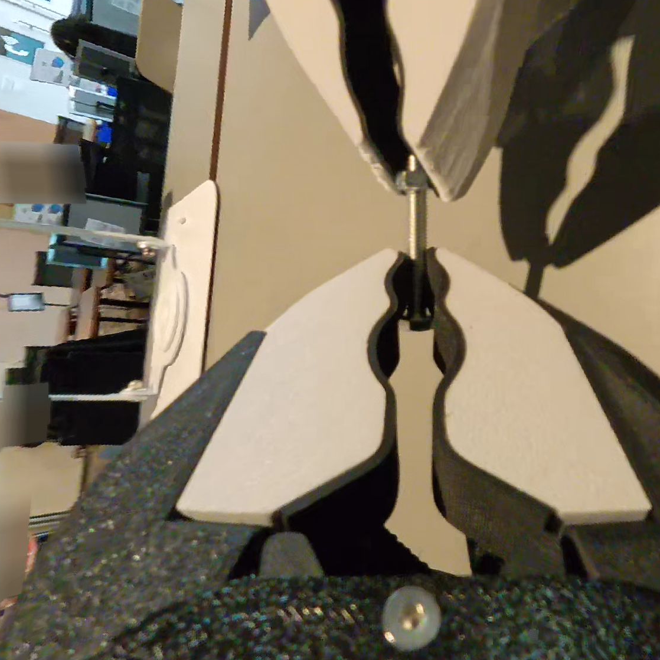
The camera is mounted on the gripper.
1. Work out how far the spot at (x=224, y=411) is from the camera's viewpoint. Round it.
8cm.
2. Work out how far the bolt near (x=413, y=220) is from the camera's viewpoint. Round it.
12cm.
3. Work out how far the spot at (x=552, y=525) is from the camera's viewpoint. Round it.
6cm.
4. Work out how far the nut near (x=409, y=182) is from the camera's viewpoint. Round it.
11cm.
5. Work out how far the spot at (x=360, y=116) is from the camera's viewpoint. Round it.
11cm.
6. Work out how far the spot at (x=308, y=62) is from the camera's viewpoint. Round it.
11cm.
